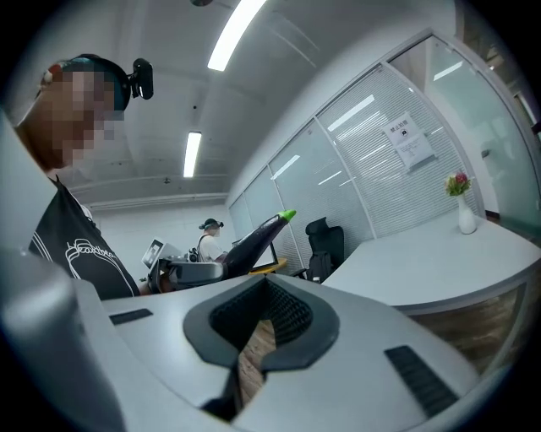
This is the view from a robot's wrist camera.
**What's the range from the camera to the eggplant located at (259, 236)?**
It's 0.18 meters away.

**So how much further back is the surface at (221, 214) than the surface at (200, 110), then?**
The surface at (221, 214) is farther by 2.09 meters.

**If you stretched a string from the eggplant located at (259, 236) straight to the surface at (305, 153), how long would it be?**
approx 1.84 meters

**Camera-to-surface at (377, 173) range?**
Maybe 1.03 meters.

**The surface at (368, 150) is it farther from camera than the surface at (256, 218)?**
no

